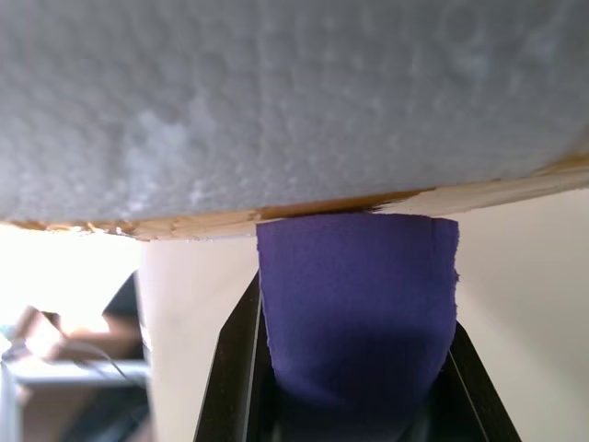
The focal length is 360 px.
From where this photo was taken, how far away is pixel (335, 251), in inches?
2 inches or so.
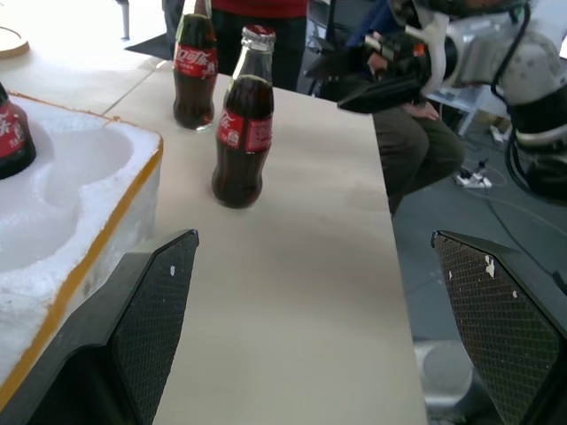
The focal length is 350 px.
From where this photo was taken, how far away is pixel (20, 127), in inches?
10 inches or so.
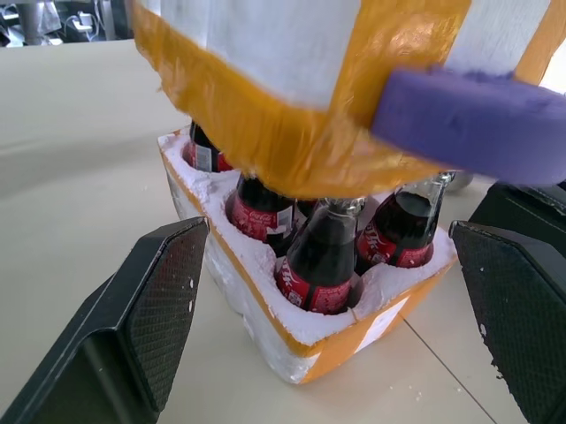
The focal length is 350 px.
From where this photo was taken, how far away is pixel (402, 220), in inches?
10 inches or so.
